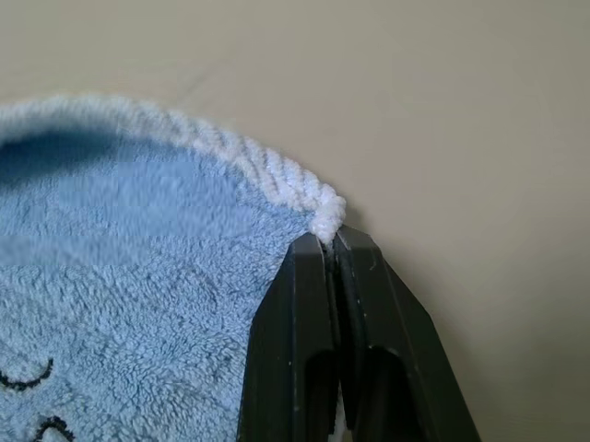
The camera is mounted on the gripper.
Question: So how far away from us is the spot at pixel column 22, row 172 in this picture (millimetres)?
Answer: 105 mm.

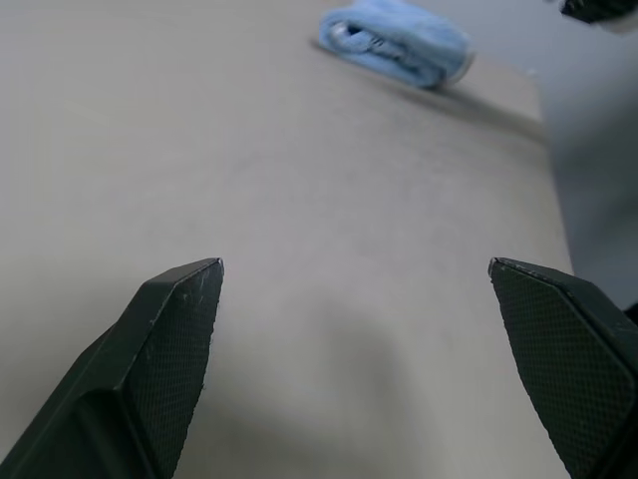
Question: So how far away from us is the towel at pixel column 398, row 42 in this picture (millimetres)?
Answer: 396 mm.

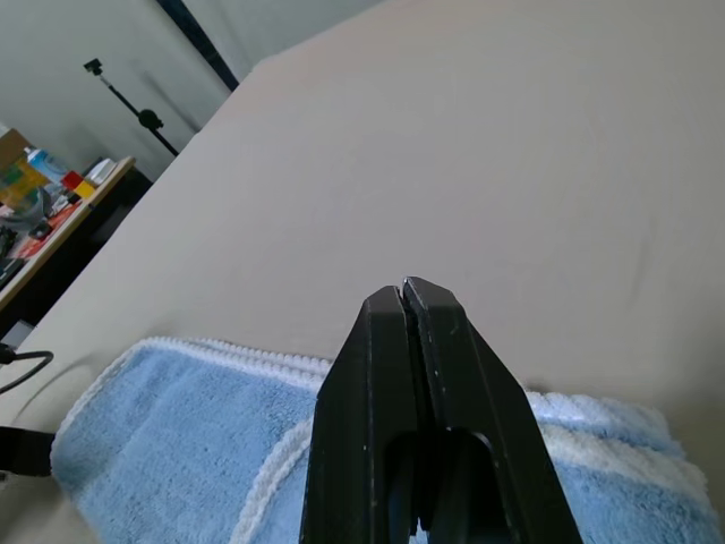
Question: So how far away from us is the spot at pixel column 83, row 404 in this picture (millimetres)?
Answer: 331 mm.

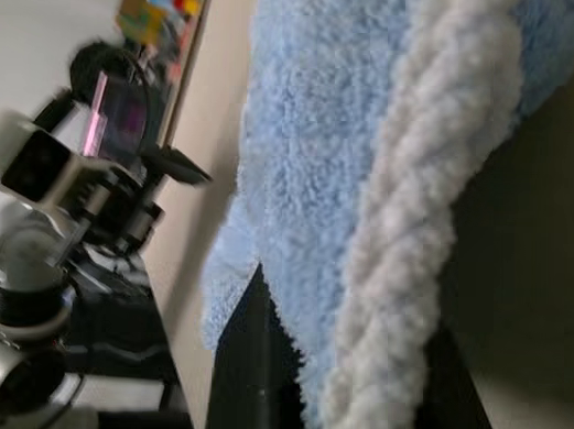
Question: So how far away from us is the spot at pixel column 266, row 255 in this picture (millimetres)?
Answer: 66 mm.

